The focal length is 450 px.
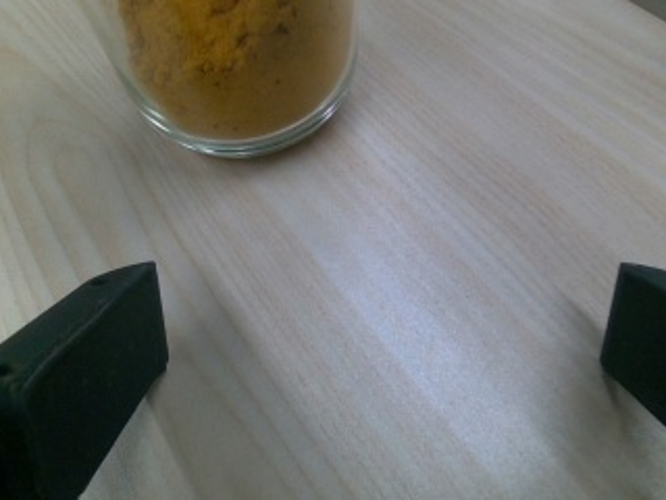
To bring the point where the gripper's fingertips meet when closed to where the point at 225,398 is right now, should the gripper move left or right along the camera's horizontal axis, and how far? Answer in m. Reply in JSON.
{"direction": "left", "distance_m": 0.039}

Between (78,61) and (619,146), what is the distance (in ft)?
0.669

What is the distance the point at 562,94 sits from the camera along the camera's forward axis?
161 mm

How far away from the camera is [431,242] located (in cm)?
13.8

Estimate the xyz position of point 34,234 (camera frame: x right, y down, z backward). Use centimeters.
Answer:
(-9.5, -0.5, -14.5)

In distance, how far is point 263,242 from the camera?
0.141 m

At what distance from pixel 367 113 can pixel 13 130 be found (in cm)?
12.7

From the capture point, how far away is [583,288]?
0.130 metres

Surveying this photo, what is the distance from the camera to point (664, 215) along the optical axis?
0.140 meters

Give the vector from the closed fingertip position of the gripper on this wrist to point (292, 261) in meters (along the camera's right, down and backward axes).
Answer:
(-0.023, -0.003, -0.025)

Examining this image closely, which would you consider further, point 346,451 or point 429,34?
point 429,34

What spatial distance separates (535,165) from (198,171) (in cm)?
11.3

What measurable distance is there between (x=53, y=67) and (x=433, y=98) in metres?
0.147

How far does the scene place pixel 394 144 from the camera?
15.5 cm

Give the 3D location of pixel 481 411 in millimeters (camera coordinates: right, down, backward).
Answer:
(39, 42, -116)

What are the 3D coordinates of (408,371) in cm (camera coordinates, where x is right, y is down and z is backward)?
(2.1, 3.3, -12.1)

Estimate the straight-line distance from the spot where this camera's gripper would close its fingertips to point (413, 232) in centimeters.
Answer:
3.3

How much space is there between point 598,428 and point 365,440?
0.060 meters

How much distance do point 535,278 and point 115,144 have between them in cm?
14.6

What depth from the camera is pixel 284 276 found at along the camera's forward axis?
0.444 feet

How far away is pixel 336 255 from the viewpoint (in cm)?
13.8

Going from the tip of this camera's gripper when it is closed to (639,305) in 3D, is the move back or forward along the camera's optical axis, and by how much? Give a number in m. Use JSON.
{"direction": "back", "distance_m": 0.030}

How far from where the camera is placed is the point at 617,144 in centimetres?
15.2
